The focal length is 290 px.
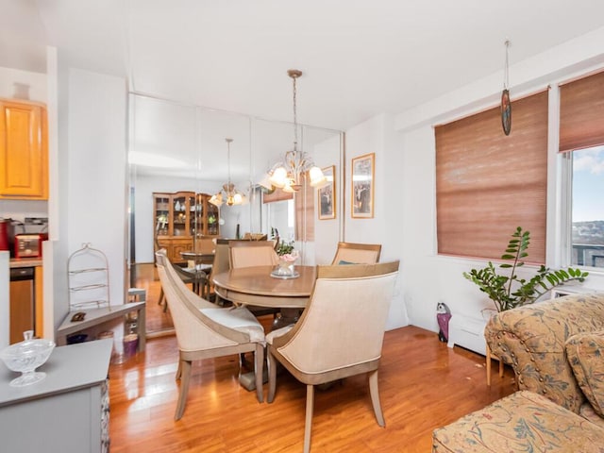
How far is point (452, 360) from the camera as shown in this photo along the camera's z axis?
2.58 m

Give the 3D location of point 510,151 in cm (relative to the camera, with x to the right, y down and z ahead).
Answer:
(187, -67, 263)

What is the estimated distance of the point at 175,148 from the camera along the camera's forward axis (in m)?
3.39

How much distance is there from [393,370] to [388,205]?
184 centimetres

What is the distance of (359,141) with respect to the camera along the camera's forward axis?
3912 mm

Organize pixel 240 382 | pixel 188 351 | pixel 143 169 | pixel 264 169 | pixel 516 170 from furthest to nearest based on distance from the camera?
pixel 264 169, pixel 143 169, pixel 516 170, pixel 240 382, pixel 188 351

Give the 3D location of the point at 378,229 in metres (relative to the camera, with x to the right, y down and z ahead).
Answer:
(0.93, 0.04, 3.55)

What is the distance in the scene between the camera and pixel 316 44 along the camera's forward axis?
7.16 ft

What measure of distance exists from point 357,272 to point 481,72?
91.2 inches

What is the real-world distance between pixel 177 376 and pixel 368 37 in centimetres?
288

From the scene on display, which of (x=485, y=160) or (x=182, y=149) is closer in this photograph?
(x=485, y=160)

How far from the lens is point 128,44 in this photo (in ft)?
7.15

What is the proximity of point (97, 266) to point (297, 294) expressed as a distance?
1.98m

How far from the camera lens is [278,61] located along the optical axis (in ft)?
7.86

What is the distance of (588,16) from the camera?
1.85 meters

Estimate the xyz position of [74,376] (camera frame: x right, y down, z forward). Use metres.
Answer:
(-0.82, 0.54, 1.06)

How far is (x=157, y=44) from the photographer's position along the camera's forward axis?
218 centimetres

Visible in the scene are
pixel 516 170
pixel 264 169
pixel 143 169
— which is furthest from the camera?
pixel 264 169

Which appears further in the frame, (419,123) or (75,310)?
(419,123)

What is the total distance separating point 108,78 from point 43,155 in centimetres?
93

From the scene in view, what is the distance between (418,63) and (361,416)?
268cm

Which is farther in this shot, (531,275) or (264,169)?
(264,169)

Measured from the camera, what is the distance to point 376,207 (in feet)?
11.8
